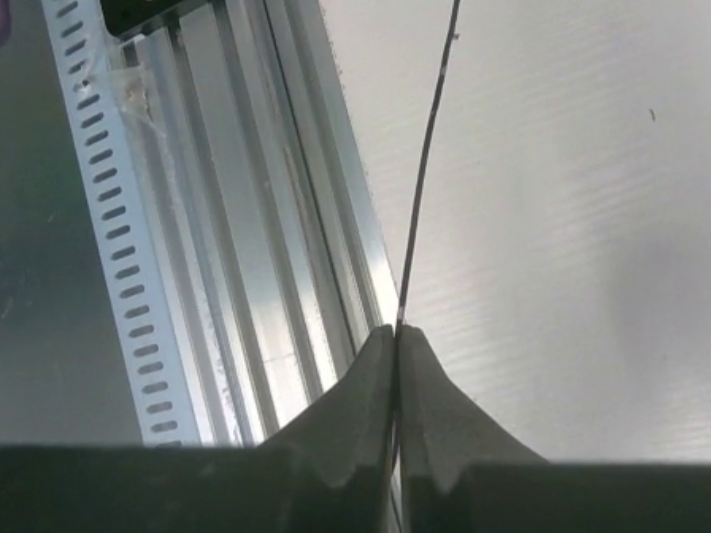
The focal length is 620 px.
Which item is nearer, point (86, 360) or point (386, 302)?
point (386, 302)

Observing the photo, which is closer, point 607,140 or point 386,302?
point 607,140

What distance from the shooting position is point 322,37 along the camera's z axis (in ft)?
0.98

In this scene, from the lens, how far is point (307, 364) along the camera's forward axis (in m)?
0.31

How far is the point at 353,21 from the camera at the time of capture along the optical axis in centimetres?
29.2

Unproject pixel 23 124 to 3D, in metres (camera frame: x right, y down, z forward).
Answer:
(-0.198, -0.085, 0.385)

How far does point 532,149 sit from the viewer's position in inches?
10.25

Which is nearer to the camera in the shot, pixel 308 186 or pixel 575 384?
pixel 575 384

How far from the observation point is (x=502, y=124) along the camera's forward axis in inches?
10.45

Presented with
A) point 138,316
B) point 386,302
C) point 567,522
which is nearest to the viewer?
point 567,522

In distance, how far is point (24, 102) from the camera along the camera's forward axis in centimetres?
38.4

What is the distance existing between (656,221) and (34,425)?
365 mm

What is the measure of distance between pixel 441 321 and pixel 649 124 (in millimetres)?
120

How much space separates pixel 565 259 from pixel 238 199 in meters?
0.16

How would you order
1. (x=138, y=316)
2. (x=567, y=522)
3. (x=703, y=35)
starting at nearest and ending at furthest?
1. (x=567, y=522)
2. (x=703, y=35)
3. (x=138, y=316)

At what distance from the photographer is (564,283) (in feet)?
0.84

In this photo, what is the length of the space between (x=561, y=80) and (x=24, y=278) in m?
0.33

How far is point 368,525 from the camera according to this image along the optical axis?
2.06 inches

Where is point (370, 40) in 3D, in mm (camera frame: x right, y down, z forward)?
(8, -105, 289)

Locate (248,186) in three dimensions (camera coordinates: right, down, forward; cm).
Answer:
(-5.3, -4.1, 31.7)

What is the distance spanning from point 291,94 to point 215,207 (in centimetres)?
7.0

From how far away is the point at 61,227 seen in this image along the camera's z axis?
373mm

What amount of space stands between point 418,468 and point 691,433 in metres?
0.22
